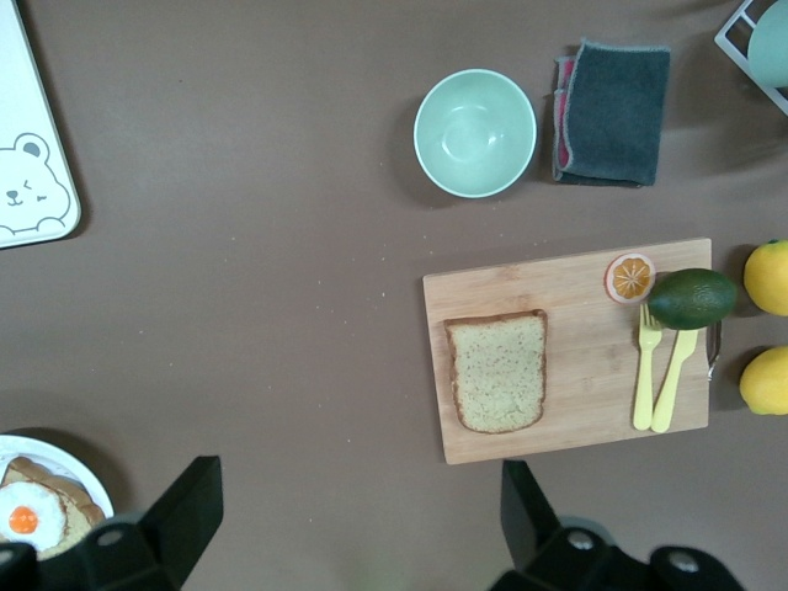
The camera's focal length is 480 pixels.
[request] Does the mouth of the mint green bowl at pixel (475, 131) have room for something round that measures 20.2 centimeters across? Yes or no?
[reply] No.
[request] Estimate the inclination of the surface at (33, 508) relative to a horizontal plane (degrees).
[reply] 9 deg.
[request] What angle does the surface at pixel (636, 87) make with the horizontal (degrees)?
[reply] 4 deg.
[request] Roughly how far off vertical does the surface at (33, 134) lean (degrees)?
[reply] 89 deg.
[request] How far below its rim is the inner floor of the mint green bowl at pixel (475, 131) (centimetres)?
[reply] 4.0 centimeters.
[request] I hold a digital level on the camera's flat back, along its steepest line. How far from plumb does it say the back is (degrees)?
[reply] 77 deg.
